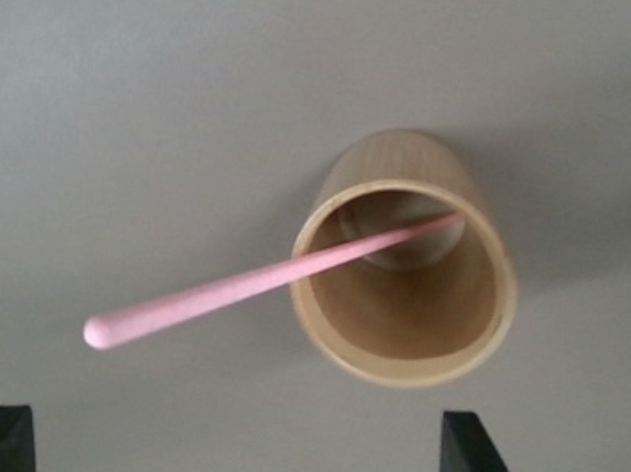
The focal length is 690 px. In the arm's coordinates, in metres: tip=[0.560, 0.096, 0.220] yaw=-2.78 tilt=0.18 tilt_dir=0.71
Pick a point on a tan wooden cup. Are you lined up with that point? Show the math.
Tan wooden cup: at (403, 265)
Where the gripper would land: (304, 286)
Error right in the picture ≈ 0.036 m
Error up in the picture ≈ -0.023 m (as if seen from straight overhead; perspective puts the point's pixel above the landing spot)
Picture right, in the arm's axes = (cos(yaw), sin(yaw)) = (cos(-2.78), sin(-2.78)) = (-0.935, -0.354)
Picture up, in the arm's axes = (-sin(yaw), cos(yaw)) = (0.354, -0.935)
Move = error right · picture right + error up · picture up = 0.036 · (-0.935, -0.354) + (-0.023) · (0.354, -0.935) = (-0.042, 0.009) m
Goal = tip + move = (0.560, 0.096) + (-0.042, 0.009) = (0.518, 0.105) m
Distance to move = √((-0.042)² + 0.009²) = 0.043 m
Lined up (within 0.02 m)? 0.043 ≥ 0.02, so no
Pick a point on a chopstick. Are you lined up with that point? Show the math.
Chopstick: at (252, 281)
Where the gripper would land: (304, 286)
Error right in the picture ≈ -0.012 m
Error up in the picture ≈ 0.012 m
Picture right, in the arm's axes = (cos(yaw), sin(yaw)) = (cos(-2.78), sin(-2.78)) = (-0.935, -0.354)
Picture up, in the arm's axes = (-sin(yaw), cos(yaw)) = (0.354, -0.935)
Move = error right · picture right + error up · picture up = -0.012 · (-0.935, -0.354) + 0.012 · (0.354, -0.935) = (0.015, -0.007) m
Goal = tip + move = (0.560, 0.096) + (0.015, -0.007) = (0.575, 0.089) m
Distance to move = √(0.015² + (-0.007)²) = 0.017 m
Lined up (within 0.02 m)? 0.017 < 0.02, so yes
